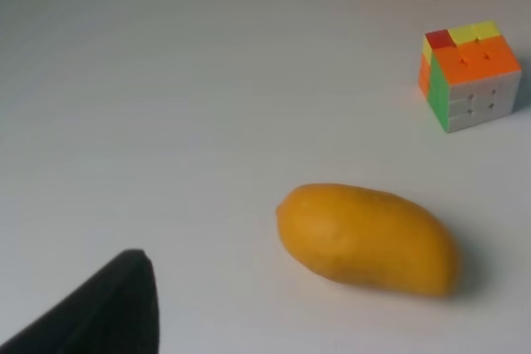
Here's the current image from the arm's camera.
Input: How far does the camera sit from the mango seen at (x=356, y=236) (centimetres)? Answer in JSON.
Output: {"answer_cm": 36.6}
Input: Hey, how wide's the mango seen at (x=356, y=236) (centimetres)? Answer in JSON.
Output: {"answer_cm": 6.1}
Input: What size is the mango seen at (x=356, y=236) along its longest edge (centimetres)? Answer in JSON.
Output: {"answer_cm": 11.6}
